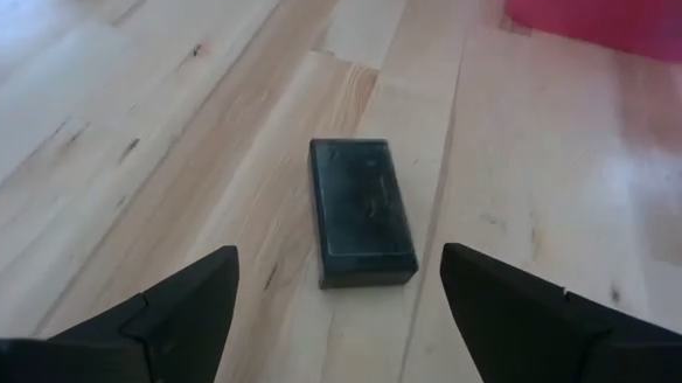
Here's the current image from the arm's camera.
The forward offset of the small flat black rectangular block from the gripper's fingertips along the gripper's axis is 0.040 m.
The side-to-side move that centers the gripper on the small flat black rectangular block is 0.009 m to the right.
